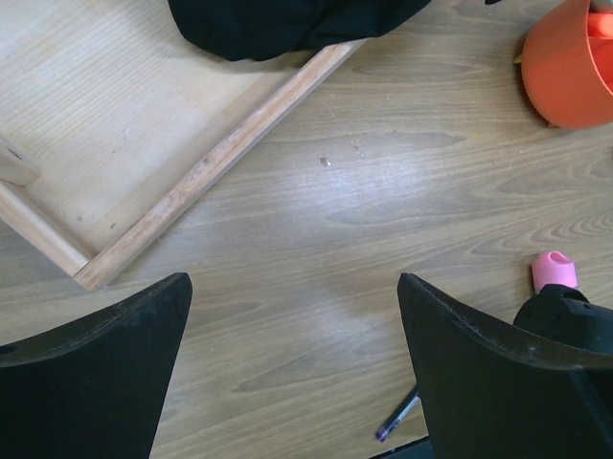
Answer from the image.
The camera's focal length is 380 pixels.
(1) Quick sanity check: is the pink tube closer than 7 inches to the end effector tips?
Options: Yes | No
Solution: No
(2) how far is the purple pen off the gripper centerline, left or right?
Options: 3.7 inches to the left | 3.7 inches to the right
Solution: 3.7 inches to the right
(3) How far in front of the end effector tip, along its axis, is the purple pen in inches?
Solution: 0.6 inches
